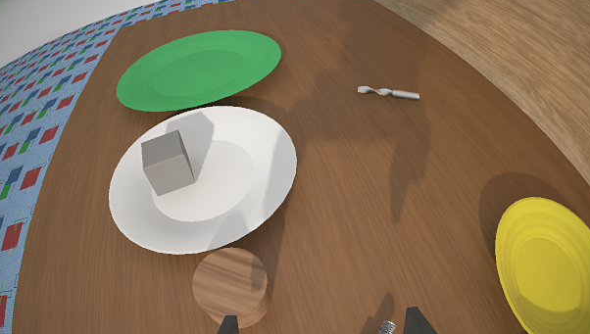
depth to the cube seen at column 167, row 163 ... 24.1 cm
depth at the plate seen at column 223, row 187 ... 26.8 cm
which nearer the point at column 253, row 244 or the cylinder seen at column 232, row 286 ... The cylinder seen at column 232, row 286
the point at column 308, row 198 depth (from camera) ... 26.3 cm
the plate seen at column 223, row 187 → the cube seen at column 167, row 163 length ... 5.7 cm
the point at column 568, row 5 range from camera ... 26.7 cm
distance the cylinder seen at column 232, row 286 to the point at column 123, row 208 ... 13.6 cm
